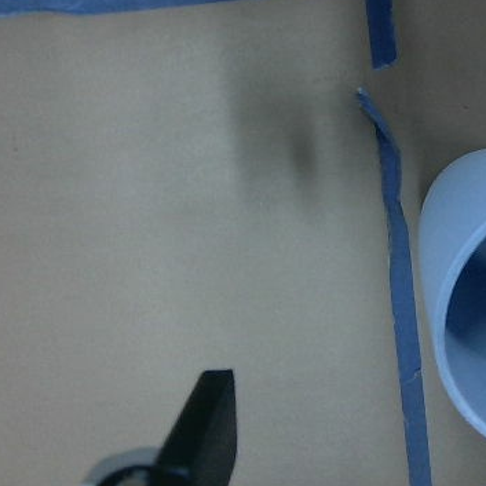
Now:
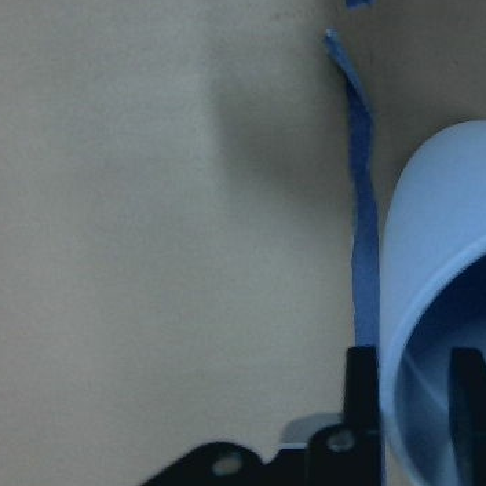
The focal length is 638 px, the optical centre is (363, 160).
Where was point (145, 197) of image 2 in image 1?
[217, 232]
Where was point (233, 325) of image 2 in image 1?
[293, 338]
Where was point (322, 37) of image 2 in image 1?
[355, 94]
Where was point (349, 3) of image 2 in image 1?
[374, 65]
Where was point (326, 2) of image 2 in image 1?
[357, 65]
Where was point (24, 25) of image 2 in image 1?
[119, 100]
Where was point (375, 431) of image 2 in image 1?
on the gripper
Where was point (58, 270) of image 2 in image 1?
[148, 297]
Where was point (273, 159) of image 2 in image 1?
[320, 195]
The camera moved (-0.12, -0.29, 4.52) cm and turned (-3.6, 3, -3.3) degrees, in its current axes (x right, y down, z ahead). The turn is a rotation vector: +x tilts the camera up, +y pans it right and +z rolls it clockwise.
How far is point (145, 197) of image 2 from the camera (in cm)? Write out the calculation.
In image 1: (217, 232)
Lens distortion: small
With the camera's turn undone = (217, 232) rotated by (3.6, -3, 3.3) degrees = (179, 183)
Shift in x = 179 − 145 = 34 px
Pixels from centre = 179 − 363 = -184 px
Depth = (focal length × move right − pixels from centre × move ahead) / shift = (638 × (-0.12) − (-184) × 4.52) / 34 = (-76.56 − (-831.68)) / 34 = 755.12 / 34 = 22.2 cm
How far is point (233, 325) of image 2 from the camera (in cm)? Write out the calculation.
In image 1: (293, 338)
Lens distortion: small
With the camera's turn undone = (293, 338) rotated by (3.6, -3, 3.3) degrees = (251, 291)
Shift in y = 291 − 325 = -34 px
Pixels from centre = 291 − 160 = 131 px
Depth = (focal length × move down − pixels from centre × move ahead) / shift = (638 × (-0.29) − 131 × 4.52) / (-34) = (-185.02 − 592.12) / (-34) = -777.14 / (-34) = 22.9 cm
